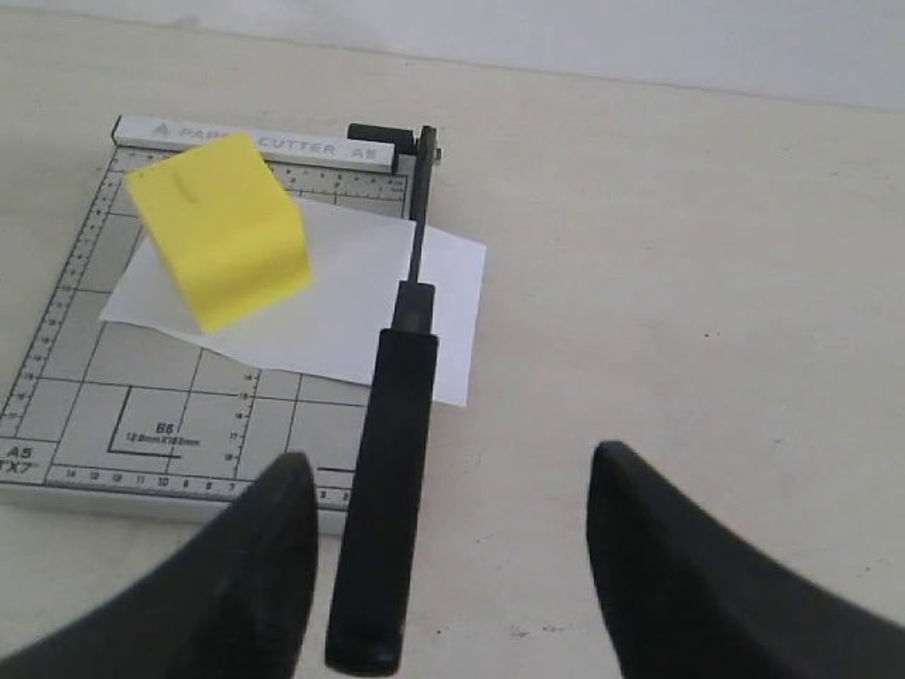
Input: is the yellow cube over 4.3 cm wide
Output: yes
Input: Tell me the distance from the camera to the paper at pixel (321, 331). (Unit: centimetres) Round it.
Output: around 35 cm
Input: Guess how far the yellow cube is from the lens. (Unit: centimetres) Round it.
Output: around 31 cm
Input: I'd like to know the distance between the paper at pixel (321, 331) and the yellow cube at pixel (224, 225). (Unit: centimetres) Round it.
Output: around 7 cm
